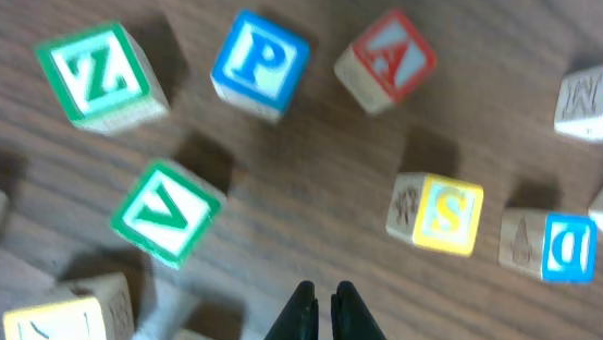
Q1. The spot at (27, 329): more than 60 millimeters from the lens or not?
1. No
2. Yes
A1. 2.

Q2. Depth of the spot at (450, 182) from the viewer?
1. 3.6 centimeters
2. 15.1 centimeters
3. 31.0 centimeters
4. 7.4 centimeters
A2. 2.

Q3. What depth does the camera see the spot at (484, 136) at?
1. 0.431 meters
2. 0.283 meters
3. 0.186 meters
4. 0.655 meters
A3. 3.

